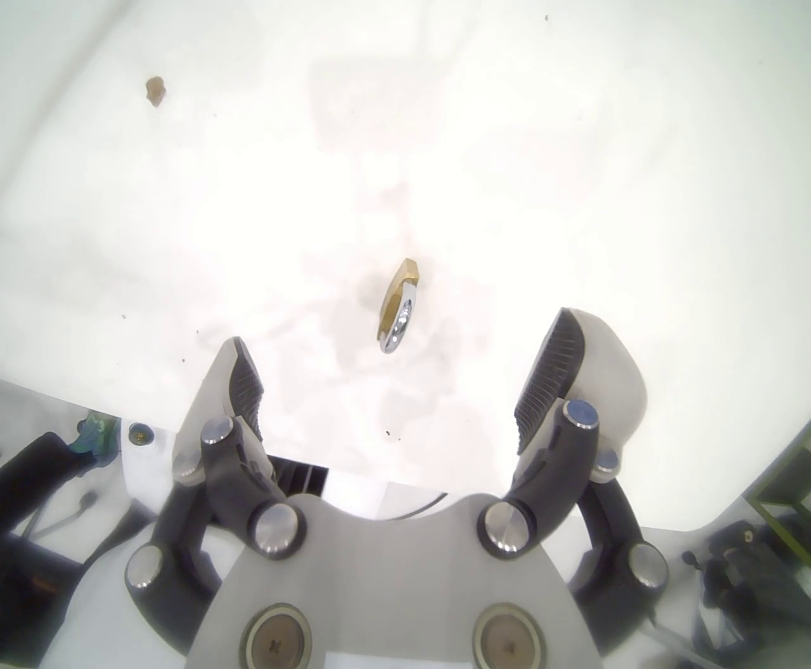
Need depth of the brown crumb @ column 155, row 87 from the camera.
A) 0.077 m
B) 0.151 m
B
